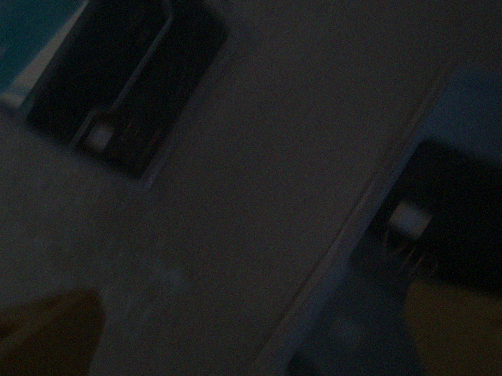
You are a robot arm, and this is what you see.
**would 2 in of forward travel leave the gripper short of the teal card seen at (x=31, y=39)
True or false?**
true

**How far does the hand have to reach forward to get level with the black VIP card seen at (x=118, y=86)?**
3 in

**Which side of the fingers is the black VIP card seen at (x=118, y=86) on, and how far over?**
2 in left

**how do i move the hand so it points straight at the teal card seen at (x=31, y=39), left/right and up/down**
4 in left; 3 in up

